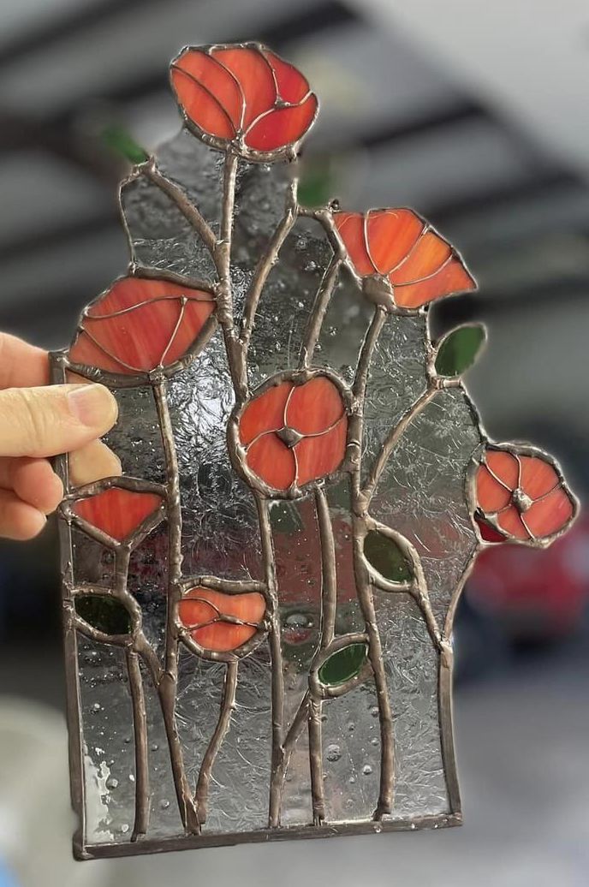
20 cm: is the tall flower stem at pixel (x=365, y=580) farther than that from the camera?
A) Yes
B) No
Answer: A)
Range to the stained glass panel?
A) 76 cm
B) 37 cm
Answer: B)
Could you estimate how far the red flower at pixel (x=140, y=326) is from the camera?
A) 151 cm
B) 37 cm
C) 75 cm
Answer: B)
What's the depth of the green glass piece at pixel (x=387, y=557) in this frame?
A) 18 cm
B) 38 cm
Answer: B)
